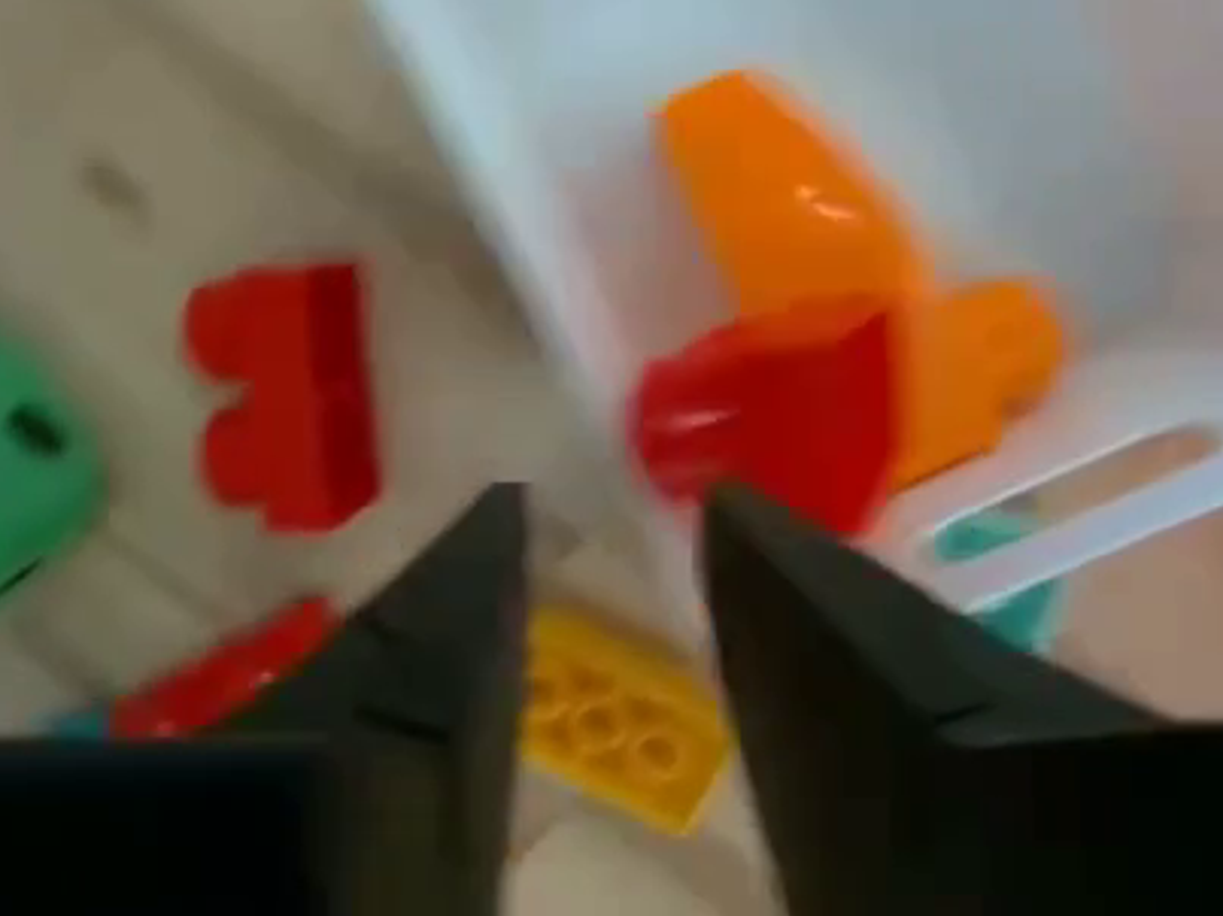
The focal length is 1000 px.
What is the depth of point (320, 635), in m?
0.261
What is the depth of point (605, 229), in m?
0.244
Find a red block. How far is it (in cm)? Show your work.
Location: (274, 323)
Edge pixels: (269, 267), (295, 529)
Span in pixels = sqrt((295 - 269)^2 + (529 - 267)^2) = 263 px
Actual span: about 6.1 cm
Distance = focal length * actual span / span in pixels = 1000 * 6.1 / 263 = 23.2 cm
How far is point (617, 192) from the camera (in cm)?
24.3
